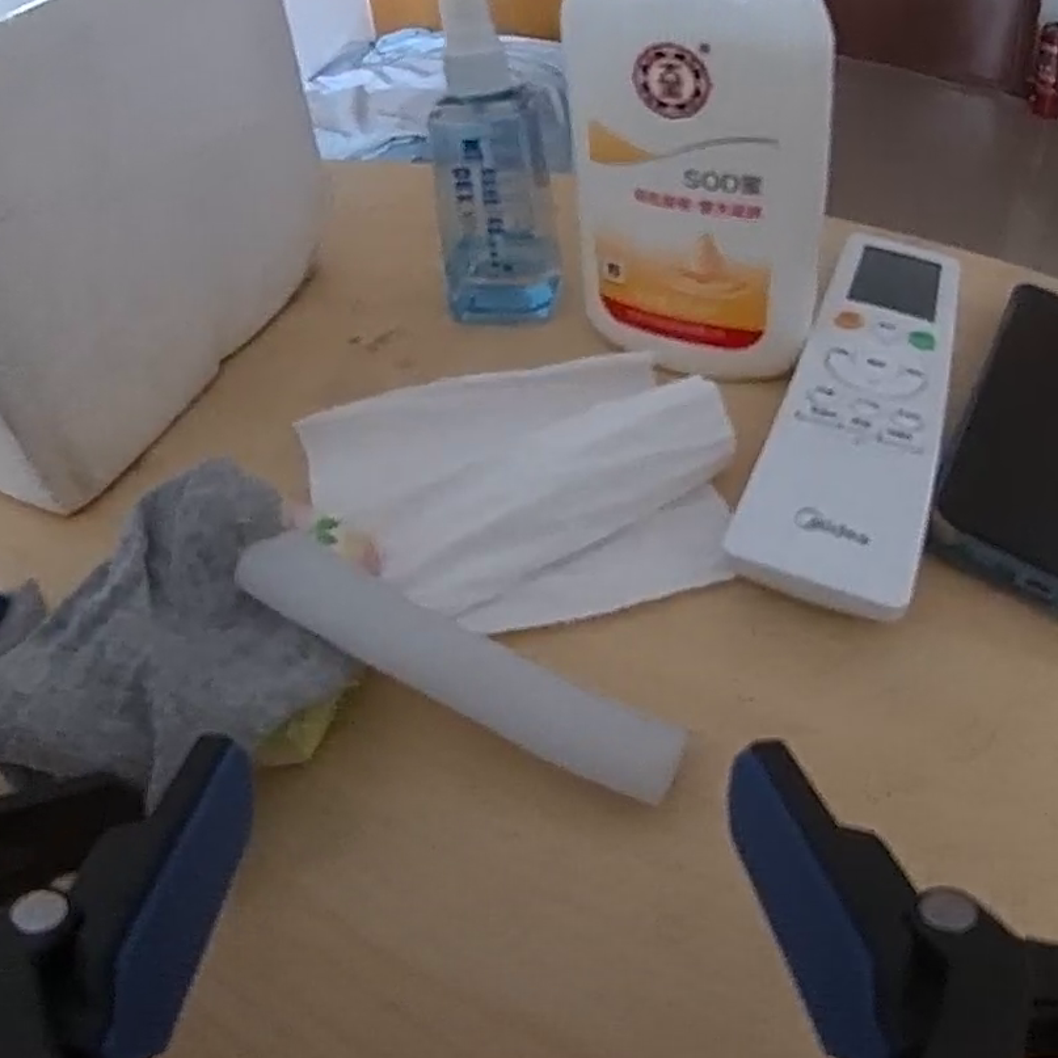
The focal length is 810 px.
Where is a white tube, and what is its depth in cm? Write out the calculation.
Location: (488, 685)
Opposite edges: (242, 554), (673, 775)
Span in pixels = √((673 - 242)² + (775 - 554)²) = 484 px
Actual span ≈ 10.9 cm
Distance from the camera = focal length · actual span / span in pixels = 810 · 10.9 / 484 = 18.2 cm
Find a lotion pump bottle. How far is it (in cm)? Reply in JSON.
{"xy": [699, 39], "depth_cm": 17.6}
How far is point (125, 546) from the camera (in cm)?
18.7
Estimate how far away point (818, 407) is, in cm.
21.4
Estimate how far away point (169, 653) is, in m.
0.17
